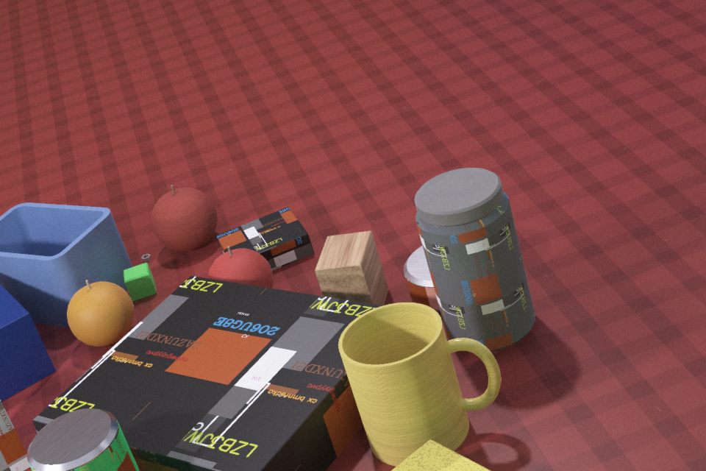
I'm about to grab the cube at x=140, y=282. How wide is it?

0.03 m

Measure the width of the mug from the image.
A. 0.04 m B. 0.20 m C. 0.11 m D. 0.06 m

C.

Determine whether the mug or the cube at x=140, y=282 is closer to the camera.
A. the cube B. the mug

B.

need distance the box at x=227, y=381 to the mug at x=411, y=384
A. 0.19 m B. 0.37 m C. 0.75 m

A.

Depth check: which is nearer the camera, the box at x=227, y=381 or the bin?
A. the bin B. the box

B.

